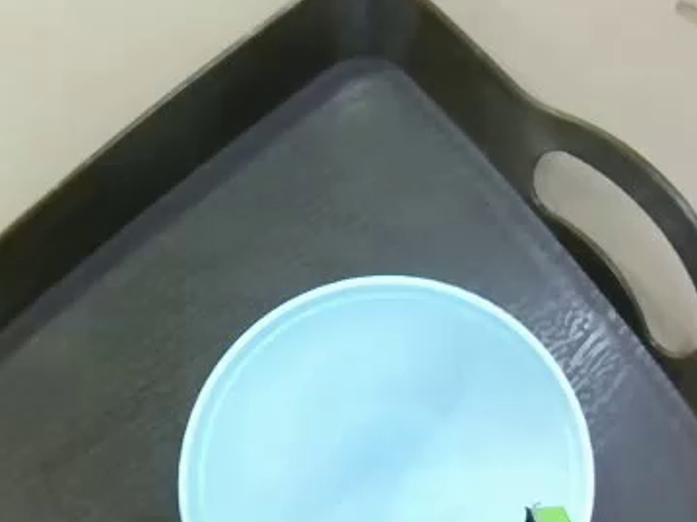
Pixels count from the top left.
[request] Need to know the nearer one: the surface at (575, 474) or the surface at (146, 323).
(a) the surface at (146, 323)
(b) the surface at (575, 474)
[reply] b
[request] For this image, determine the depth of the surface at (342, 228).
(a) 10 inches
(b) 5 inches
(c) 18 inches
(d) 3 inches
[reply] a
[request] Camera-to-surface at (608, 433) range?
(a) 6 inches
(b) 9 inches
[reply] b
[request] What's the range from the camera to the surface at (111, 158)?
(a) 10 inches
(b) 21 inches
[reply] a
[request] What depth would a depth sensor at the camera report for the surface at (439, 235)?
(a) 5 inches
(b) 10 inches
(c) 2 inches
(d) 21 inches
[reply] b
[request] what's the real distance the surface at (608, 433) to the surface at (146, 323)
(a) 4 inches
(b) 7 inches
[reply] b
